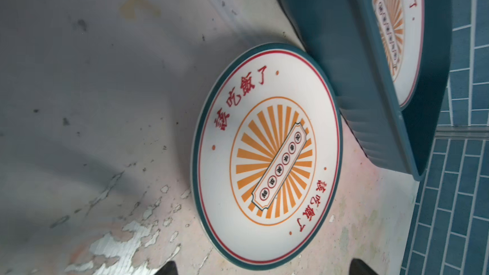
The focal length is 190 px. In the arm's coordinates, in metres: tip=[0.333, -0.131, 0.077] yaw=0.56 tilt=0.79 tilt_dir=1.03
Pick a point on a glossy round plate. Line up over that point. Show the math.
Glossy round plate: pixel (267, 145)
Going straight down, the gripper lands at: (214, 232)
Error right in the picture ≈ 0.060 m
Error up in the picture ≈ 0.051 m
Picture right, in the arm's axes = (cos(yaw), sin(yaw)) = (cos(0.56), sin(0.56)) = (0.847, 0.531)
Picture up, in the arm's axes = (-sin(yaw), cos(yaw)) = (-0.531, 0.847)
Move = error right * picture right + error up * picture up = 0.060 * (0.847, 0.531) + 0.051 * (-0.531, 0.847) = (0.024, 0.075) m
Goal = tip + move = (0.333, -0.131) + (0.024, 0.075) = (0.357, -0.056) m
Length of the move = sqrt(0.024^2 + 0.075^2) = 0.079 m
Lined up already (within 0.02 m)? 0.079 >= 0.02, so no
